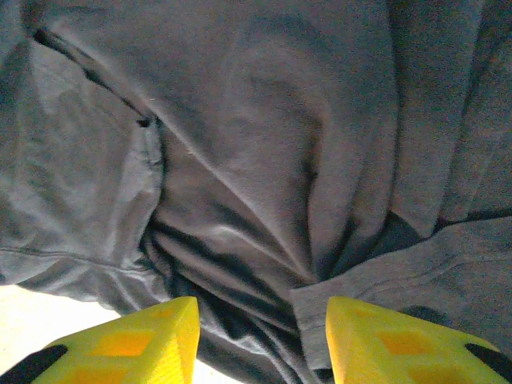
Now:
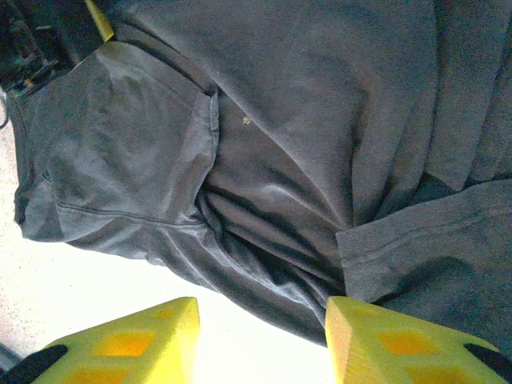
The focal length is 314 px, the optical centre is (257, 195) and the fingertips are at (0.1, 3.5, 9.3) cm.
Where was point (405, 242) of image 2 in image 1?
[368, 298]
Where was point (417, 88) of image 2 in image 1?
[375, 118]
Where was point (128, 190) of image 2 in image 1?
[70, 229]
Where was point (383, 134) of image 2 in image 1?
[340, 170]
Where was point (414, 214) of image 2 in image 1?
[377, 267]
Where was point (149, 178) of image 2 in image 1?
[91, 216]
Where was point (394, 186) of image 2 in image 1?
[357, 228]
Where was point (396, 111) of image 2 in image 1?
[353, 145]
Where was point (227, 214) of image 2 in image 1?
[177, 256]
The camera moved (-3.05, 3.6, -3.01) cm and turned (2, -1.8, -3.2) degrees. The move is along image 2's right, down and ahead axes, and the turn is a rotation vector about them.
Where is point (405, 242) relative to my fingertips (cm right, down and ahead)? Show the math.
In image 1: (368, 298)
Lens distortion: small
Corrected for the turn = (368, 298) rotated by (-2, 1.8, 3.2) degrees = (374, 318)
Disparity in y = 318 − 242 = 76 px
Pixels from centre = 318 − 195 = 123 px
Depth = (focal length × move down − pixels from centre × move ahead) ÷ disparity = (314 × 3.6 − 123 × (-3.01)) ÷ 76 = (1130.4 − (-370.23)) ÷ 76 = 1500.63 ÷ 76 = 19.7 cm
Right of the camera = (x − centre x) × depth ÷ focal length = (405 − 257) × 19.7 ÷ 314 = 9.3 cm
Down from the camera = (y − centre y) × depth ÷ focal length = (242 − 195) × 19.7 ÷ 314 = 2.9 cm
Offset = (right, down, depth) − fingertips = (9.3, 2.9, 19.7) − (0.1, 3.5, 9.3) = (9.2, -0.6, 10.4) cm
If I closed now, would that point be between the fingertips? no
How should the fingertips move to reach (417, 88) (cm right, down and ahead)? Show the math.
In image 1: (375, 118)
Lens distortion: small
Corrected for the turn = (375, 118) rotated by (-2, 1.8, 3.2) degrees = (389, 136)
Disparity in y = 136 − 88 = 48 px
Pixels from centre = 136 − 195 = -59 px
Depth = (focal length × move down − pixels from centre × move ahead) ÷ disparity = (314 × 3.6 − (-59) × (-3.01)) ÷ 48 = (1130.4 − 177.59) ÷ 48 = 952.81 ÷ 48 = 19.9 cm
Right of the camera = (x − centre x) × depth ÷ focal length = (417 − 257) × 19.9 ÷ 314 = 10.1 cm
Down from the camera = (y − centre y) × depth ÷ focal length = (88 − 195) × 19.9 ÷ 314 = -6.8 cm
Offset = (right, down, depth) − fingertips = (10.1, -6.8, 19.9) − (0.1, 3.5, 9.3) = (10.0, -10.3, 10.6) cm
If I closed now, would that point be between the fingertips? no
